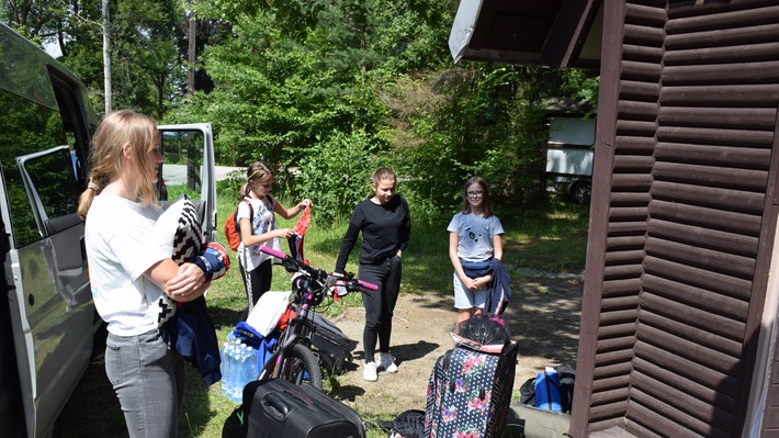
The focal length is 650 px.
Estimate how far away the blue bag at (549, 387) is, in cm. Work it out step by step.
Endpoints: (547, 367), (549, 411)
Physical size: about 27.0 cm
Apparent size = sqrt((549 - 547)^2 + (411 - 367)^2) = 44 px
Distance from the camera = focal length * physical size / apparent size = 650 * 27.0 / 44 = 398.9 cm
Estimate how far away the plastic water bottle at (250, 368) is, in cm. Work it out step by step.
Endpoints: (247, 346), (245, 385)
Physical size: about 30.1 cm
Apparent size = sqrt((247 - 245)^2 + (385 - 346)^2) = 39 px
Distance from the camera = focal length * physical size / apparent size = 650 * 30.1 / 39 = 501.7 cm
